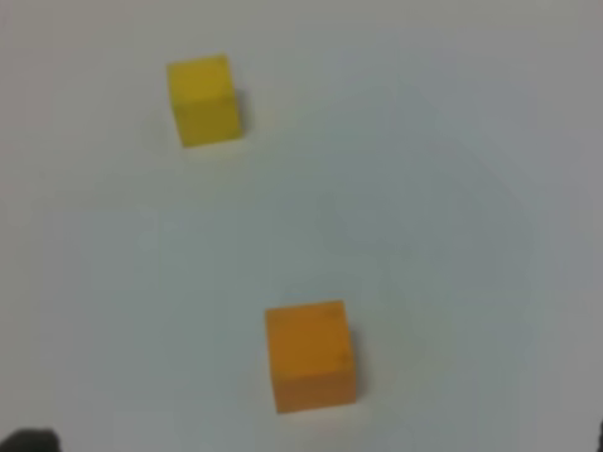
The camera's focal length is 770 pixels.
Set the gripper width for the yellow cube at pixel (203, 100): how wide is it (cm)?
around 3.5 cm
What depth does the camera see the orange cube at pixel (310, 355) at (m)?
around 0.323 m
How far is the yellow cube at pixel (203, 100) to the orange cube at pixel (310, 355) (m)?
around 0.171 m
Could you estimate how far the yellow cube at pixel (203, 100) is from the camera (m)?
around 0.420 m
